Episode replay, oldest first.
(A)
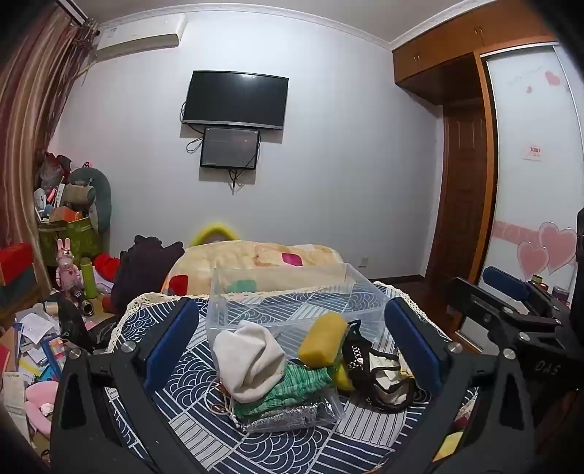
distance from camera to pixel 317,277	0.43 meters
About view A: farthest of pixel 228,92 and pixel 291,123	Pixel 291,123
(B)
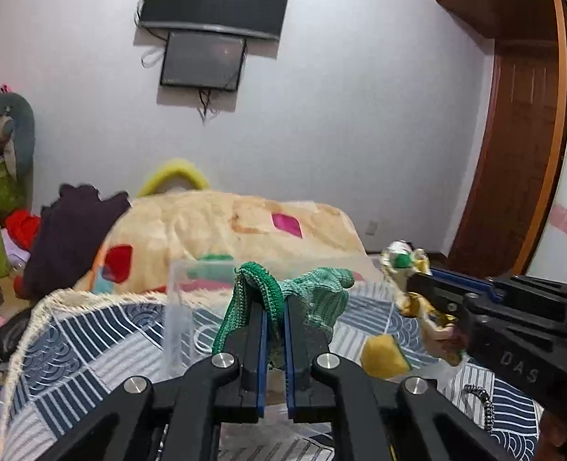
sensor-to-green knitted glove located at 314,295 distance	0.15 meters
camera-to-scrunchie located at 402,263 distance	0.17 meters
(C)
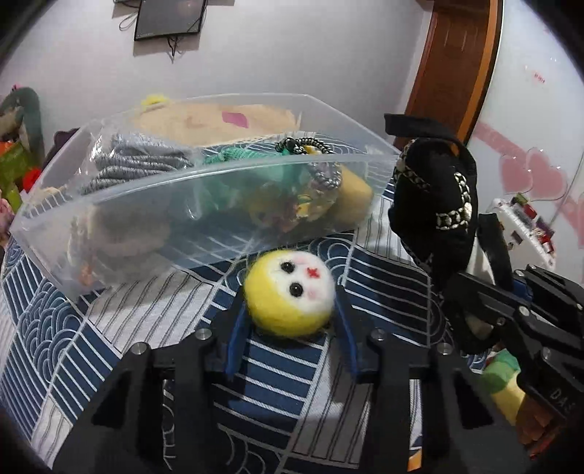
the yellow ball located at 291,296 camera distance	0.10 meters
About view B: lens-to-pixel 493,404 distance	0.19 meters
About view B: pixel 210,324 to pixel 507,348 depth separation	0.21 meters
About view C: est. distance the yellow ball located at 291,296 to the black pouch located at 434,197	0.08 meters
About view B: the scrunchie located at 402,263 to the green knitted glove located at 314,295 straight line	0.07 meters
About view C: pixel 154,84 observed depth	0.93 meters
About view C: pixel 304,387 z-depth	0.10 meters
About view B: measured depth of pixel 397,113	1.63 meters
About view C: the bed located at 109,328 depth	0.10 meters
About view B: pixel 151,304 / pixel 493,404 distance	0.40 meters
